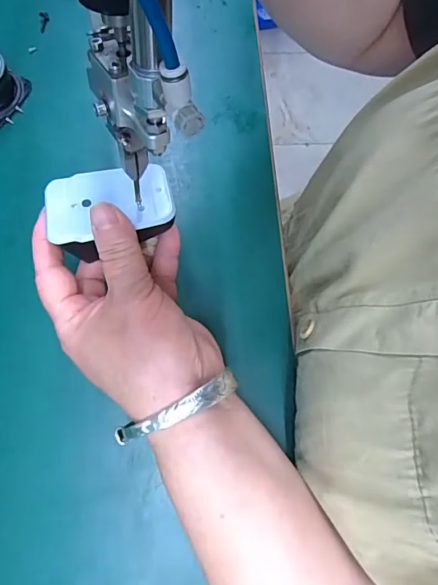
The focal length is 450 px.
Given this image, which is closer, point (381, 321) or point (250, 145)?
point (381, 321)

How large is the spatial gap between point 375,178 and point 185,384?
0.146 meters

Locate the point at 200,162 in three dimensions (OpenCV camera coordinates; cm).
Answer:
(-1.4, -10.1, 33.7)

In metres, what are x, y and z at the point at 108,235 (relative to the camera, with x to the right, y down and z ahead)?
(-0.056, -0.029, 0.220)

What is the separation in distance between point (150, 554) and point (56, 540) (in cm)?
5.5

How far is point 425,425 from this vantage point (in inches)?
7.42

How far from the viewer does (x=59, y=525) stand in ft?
0.915

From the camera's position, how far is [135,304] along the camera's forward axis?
0.692ft

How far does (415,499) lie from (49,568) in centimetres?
20.6

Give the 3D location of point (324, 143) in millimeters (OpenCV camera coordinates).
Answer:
(276, -396, 1179)

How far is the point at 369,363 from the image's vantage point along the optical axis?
0.226 m

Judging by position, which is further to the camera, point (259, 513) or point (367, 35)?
point (367, 35)

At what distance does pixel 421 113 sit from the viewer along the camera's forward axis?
0.220 meters

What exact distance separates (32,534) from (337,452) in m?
0.184

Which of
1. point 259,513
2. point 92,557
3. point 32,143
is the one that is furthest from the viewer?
point 32,143

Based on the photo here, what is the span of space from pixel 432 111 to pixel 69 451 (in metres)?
0.278

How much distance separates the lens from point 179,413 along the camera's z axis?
207 millimetres

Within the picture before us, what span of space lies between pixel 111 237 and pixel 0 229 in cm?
14.2

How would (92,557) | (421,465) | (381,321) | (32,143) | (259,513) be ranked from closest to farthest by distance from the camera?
(421,465)
(259,513)
(381,321)
(92,557)
(32,143)

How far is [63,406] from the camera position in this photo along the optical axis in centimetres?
29.4

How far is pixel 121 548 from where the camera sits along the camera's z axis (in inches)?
11.04

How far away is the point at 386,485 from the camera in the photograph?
0.198 metres

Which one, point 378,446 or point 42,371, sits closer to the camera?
point 378,446
